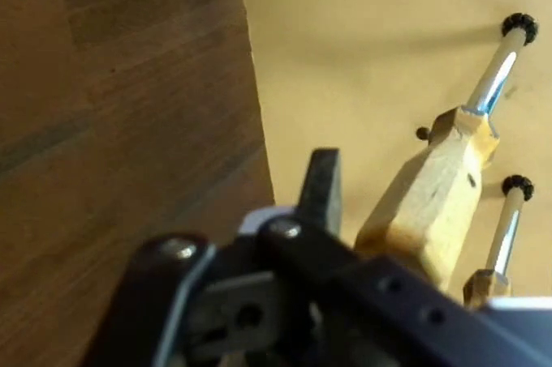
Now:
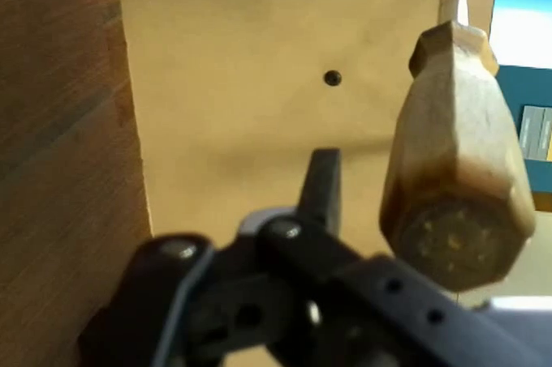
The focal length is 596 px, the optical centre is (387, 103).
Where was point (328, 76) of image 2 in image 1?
[419, 132]
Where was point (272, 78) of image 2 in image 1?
[373, 135]
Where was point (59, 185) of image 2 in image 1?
[230, 217]
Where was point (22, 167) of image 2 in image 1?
[201, 201]
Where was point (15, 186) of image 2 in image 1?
[195, 218]
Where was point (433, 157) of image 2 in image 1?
[378, 224]
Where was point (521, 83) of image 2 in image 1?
out of view
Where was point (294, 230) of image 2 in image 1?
on the gripper
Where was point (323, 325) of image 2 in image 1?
on the gripper
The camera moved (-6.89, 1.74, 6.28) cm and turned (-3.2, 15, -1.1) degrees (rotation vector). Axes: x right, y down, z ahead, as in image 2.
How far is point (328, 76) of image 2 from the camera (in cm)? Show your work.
Match in image 1: (419, 132)
Lens distortion: small
Corrected for the turn = (419, 132) rotated by (3.2, -15, 1.1) degrees = (261, 98)
Parallax in x = 261 - 328 = -67 px
Pixels from centre = 261 - 387 = -126 px
Depth = (focal length * move right - pixels from centre * move ahead) / parallax = (596 * (-6.89) - (-126) * 6.28) / (-67) = (-4106.44 - (-791.28)) / (-67) = -3315.16 / (-67) = 49.5 cm
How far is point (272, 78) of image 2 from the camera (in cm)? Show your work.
Match in image 1: (373, 135)
Lens distortion: small
Corrected for the turn = (373, 135) rotated by (3.2, -15, 1.1) degrees = (212, 100)
Parallax in x = 212 - 272 = -60 px
Pixels from centre = 212 - 387 = -175 px
Depth = (focal length * move right - pixels from centre * move ahead) / parallax = (596 * (-6.89) - (-175) * 6.28) / (-60) = (-4106.44 - (-1099)) / (-60) = -3007.44 / (-60) = 50.1 cm
